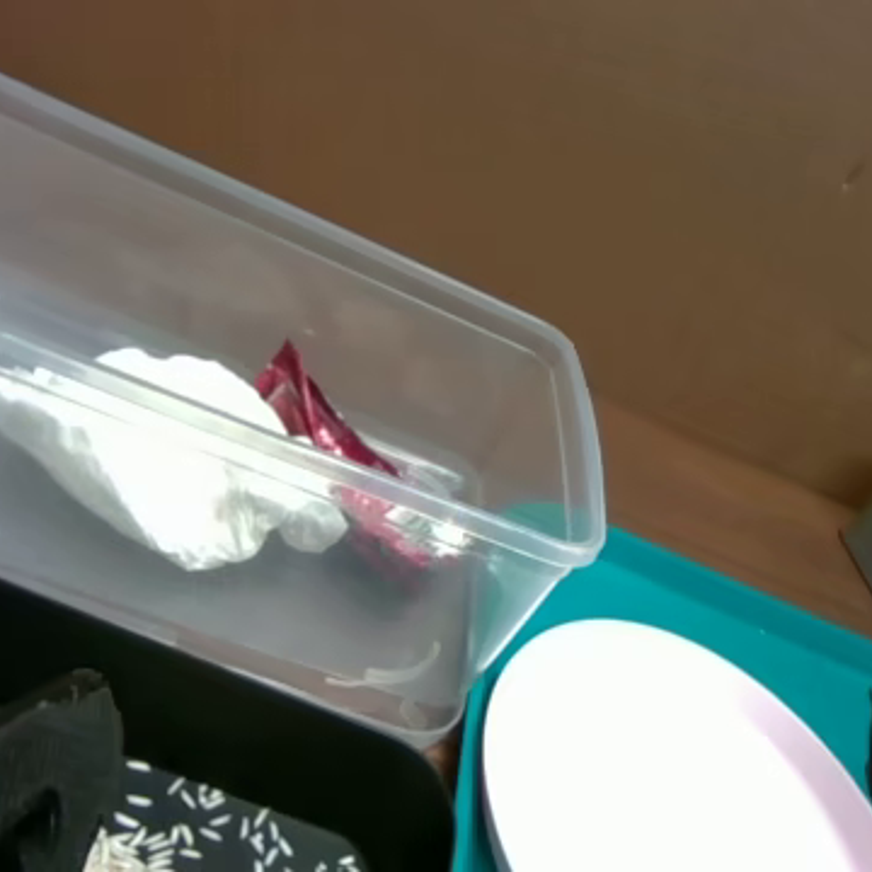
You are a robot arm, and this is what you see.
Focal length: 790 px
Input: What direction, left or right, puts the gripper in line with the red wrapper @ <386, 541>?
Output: left
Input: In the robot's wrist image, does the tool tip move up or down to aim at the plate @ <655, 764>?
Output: down
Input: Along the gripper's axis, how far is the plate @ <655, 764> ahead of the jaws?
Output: 16.3 centimetres
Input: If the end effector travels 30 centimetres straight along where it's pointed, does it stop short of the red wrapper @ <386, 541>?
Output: no
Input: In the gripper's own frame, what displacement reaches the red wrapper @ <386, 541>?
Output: 3.5 centimetres to the left / 6.5 centimetres down / 13.6 centimetres forward
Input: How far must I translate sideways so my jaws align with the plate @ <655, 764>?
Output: 6.5 centimetres to the right
